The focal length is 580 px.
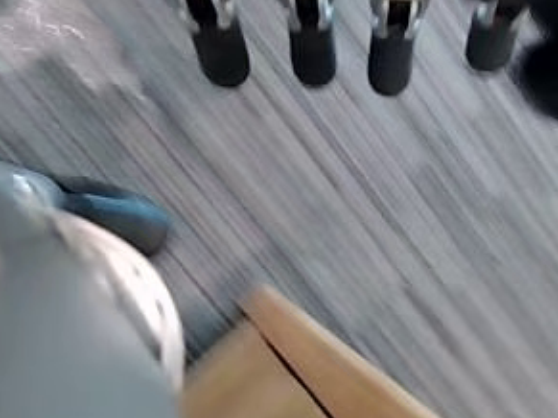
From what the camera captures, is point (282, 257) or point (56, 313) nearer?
point (56, 313)

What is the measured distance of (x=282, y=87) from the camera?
2.255 ft

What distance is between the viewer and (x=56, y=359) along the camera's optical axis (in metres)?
0.112

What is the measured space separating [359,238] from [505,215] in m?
0.213

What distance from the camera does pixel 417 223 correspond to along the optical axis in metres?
0.746

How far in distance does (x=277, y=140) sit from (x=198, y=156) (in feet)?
0.308

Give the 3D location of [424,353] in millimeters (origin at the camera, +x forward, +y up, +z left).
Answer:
(763, -187, -191)

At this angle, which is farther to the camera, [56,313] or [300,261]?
[300,261]

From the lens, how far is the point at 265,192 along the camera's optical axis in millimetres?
695

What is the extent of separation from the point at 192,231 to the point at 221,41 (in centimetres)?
51.6

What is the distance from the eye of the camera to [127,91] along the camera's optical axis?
0.646m

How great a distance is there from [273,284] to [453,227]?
0.251 meters

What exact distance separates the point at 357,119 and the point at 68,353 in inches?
24.85

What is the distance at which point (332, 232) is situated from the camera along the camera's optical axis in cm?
72.0

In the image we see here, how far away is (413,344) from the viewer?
75.9 cm

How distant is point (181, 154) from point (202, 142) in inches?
1.05

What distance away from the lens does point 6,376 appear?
105mm

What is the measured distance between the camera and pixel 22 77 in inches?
24.63

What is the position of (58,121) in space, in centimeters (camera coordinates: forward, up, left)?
(63.7, 9.5, 23.2)

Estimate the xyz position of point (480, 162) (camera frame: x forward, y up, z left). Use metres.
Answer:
(0.757, 0.063, -0.272)
